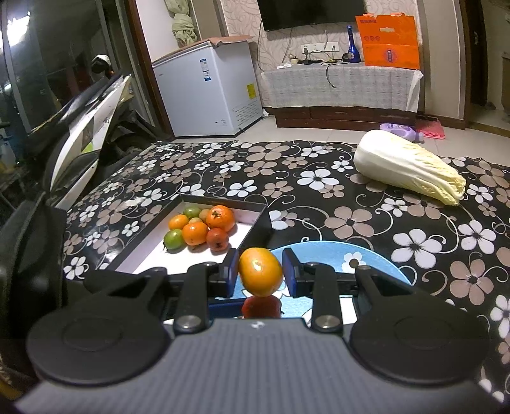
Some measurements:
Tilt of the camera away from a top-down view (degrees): 54
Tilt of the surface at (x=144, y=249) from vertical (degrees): 7
